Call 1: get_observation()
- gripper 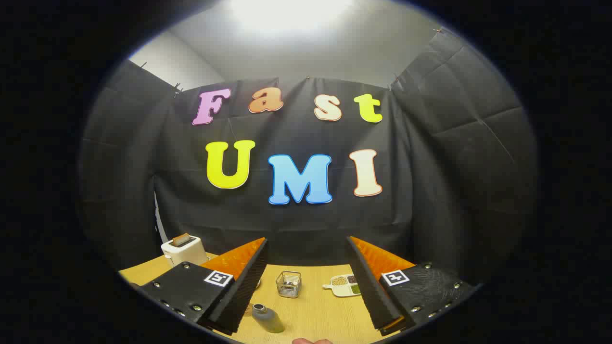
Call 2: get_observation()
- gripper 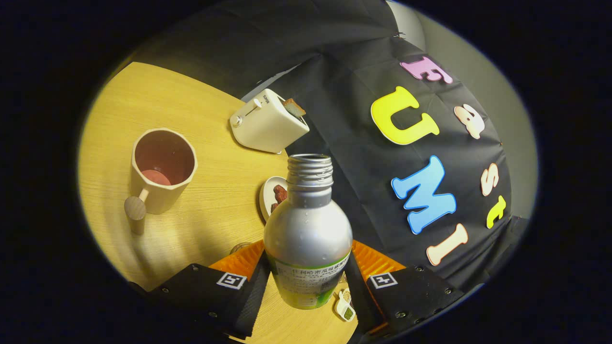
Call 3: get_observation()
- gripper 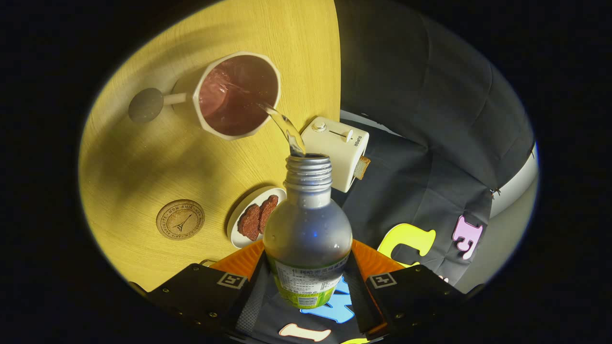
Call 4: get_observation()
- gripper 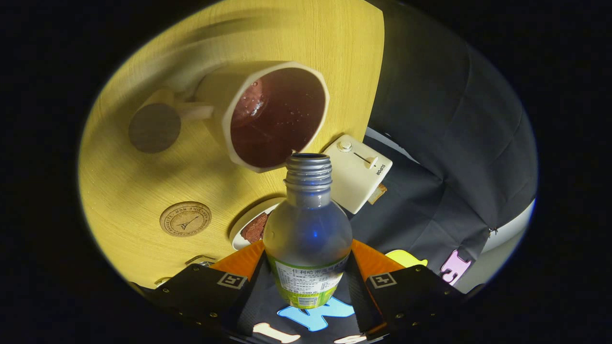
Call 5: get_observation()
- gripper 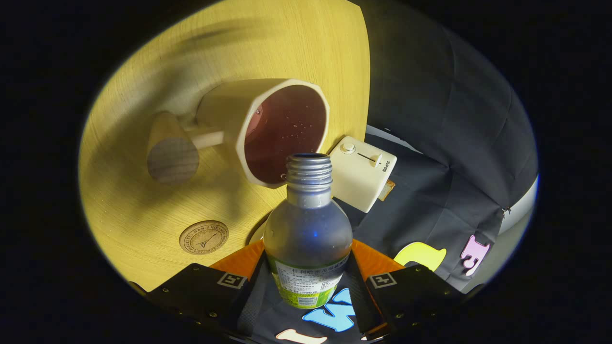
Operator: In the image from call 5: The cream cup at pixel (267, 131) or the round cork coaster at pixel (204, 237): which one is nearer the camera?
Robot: Should be the cream cup.
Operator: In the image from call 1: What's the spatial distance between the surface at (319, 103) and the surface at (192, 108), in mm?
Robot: Looks like 992 millimeters.
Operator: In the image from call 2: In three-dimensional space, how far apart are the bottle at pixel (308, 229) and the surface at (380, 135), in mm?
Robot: Just about 685 millimeters.
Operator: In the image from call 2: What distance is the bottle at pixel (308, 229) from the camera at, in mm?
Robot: Its depth is about 86 millimeters.
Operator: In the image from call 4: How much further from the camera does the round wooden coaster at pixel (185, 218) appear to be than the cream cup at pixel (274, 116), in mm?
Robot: 35 millimeters more distance.
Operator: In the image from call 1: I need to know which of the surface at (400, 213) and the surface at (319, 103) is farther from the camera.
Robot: the surface at (319, 103)
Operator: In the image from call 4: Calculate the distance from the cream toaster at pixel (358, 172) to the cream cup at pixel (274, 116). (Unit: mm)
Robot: It's about 252 millimeters.
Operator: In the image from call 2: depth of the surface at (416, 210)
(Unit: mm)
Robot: It's roughly 573 millimeters from the lens.
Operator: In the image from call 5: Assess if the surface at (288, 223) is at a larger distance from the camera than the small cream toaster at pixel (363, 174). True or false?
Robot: False.
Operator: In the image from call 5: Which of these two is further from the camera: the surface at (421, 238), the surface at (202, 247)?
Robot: Probably the surface at (421, 238).
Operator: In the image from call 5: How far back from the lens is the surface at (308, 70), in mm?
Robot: It's 200 millimeters away.
